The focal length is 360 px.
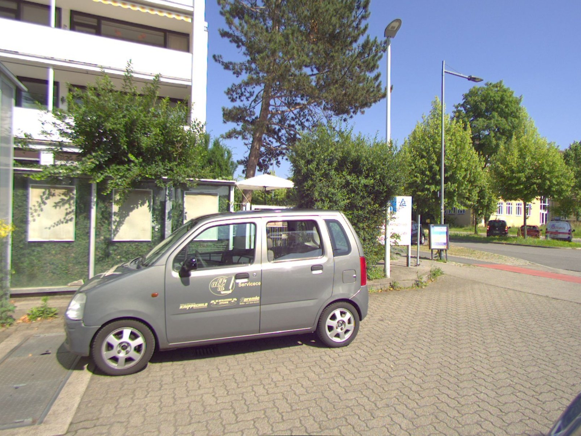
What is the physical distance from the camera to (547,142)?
74.2 feet

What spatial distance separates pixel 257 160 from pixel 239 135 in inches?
283

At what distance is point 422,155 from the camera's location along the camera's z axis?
21510 millimetres

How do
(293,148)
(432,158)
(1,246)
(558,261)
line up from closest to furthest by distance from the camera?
(1,246) → (293,148) → (558,261) → (432,158)

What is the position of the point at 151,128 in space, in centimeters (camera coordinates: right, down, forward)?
(-227, -140, 594)

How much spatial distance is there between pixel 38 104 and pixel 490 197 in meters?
39.2

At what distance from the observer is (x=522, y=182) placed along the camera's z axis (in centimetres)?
2324

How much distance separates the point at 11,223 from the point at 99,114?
1.90 m

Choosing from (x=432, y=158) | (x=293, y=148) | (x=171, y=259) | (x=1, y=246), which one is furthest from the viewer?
(x=432, y=158)

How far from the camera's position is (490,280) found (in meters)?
8.47

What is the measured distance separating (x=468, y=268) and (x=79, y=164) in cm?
1058

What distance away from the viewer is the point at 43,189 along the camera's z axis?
587 cm

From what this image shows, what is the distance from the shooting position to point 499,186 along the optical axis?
24.2m

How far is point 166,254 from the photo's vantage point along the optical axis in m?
3.74

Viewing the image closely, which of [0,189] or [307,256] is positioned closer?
[307,256]

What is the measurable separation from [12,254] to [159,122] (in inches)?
118

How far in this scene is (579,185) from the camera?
26.9m

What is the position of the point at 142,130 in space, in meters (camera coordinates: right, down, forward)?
(-2.42, -1.38, 5.98)

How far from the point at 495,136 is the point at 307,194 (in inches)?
1925

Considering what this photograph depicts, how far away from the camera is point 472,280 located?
28.0 ft

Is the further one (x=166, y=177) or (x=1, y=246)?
(x=166, y=177)

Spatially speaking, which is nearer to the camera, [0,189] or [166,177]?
[0,189]

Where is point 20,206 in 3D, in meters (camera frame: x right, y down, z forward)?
(-4.24, -0.18, 5.81)
